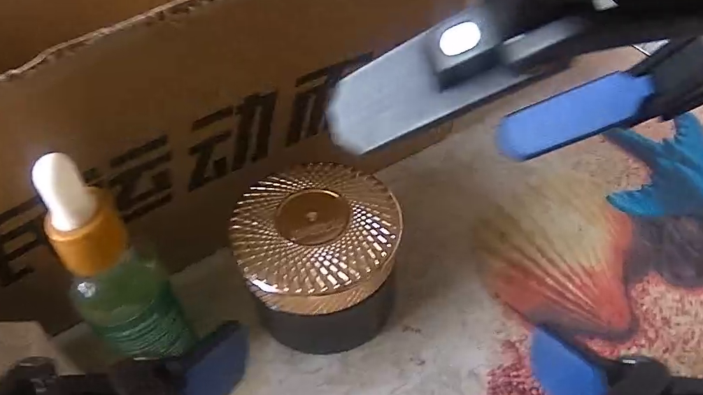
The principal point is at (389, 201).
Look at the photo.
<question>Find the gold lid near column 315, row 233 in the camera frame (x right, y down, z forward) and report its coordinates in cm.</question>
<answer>(-2.4, 0.8, 17.0)</answer>
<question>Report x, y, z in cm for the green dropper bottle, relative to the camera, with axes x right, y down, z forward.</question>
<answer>(-7.8, 2.5, 13.9)</answer>
